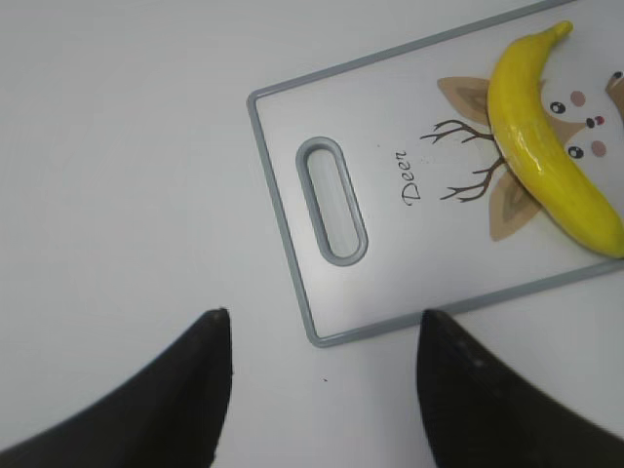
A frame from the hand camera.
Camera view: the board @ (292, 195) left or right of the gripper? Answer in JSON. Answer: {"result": "left"}
